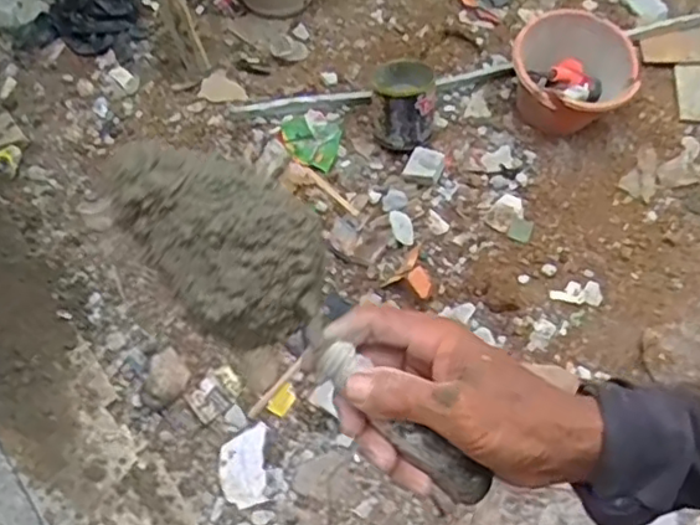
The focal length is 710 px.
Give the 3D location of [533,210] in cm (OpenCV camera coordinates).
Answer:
(43.8, -12.5, 169.6)

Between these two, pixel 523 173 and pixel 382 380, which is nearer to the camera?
pixel 382 380

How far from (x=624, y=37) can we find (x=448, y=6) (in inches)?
19.43

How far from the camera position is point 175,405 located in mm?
1505

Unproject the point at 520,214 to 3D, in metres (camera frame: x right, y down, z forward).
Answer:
(0.410, -0.116, 1.705)

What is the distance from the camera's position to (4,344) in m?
1.564

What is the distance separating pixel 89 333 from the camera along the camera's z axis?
1.587 meters

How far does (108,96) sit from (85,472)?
3.275 feet

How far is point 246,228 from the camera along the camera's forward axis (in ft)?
1.386

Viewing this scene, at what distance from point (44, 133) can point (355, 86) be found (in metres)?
0.831

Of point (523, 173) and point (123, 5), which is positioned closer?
point (523, 173)

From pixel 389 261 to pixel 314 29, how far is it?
774 mm

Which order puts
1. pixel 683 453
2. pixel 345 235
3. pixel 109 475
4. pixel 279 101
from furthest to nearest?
pixel 279 101 > pixel 345 235 > pixel 109 475 > pixel 683 453

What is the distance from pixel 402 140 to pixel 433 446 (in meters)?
1.368

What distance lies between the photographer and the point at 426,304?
1573 mm

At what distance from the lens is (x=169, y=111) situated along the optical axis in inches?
73.89

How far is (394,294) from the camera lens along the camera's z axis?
1582 millimetres

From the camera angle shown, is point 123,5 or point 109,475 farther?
point 123,5

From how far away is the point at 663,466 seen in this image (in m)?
0.386

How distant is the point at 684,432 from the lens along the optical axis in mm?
384

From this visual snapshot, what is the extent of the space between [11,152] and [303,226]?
1.651 meters

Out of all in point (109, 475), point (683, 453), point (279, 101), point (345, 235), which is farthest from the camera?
point (279, 101)

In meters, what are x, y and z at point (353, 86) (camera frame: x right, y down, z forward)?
(0.008, -0.462, 1.862)
